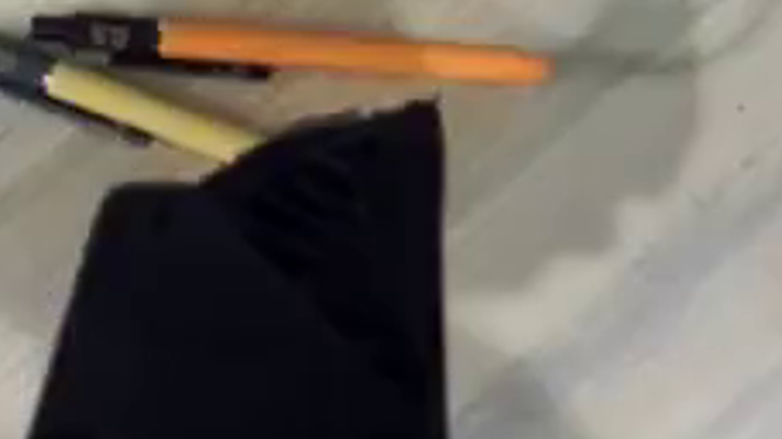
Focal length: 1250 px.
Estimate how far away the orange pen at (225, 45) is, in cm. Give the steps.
Real size ≈ 14.4 cm
Endpoints: (35, 35), (549, 64)
Apparent size = √((549 - 35)² + (64 - 35)²) = 515 px
Depth = focal length · real size / apparent size = 1250 · 14.4 / 515 = 35.0 cm
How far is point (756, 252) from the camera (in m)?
0.40
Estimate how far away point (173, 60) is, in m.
0.34
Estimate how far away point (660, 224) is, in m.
0.39
